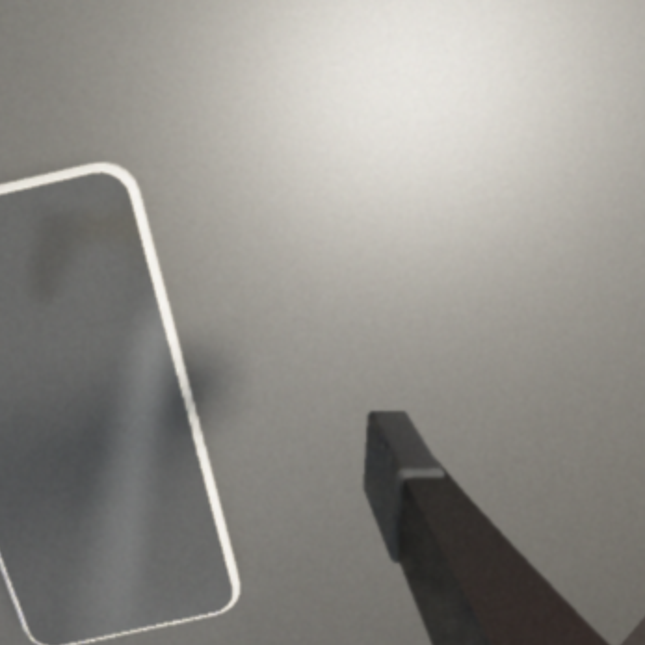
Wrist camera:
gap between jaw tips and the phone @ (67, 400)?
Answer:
0.080 m.
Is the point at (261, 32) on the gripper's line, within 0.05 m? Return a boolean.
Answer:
False
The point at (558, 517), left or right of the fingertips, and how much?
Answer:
Right 0.132 m.
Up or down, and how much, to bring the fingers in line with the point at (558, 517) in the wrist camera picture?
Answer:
Down 0.069 m.
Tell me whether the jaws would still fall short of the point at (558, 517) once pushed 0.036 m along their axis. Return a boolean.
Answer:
True
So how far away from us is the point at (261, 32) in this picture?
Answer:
0.196 m.
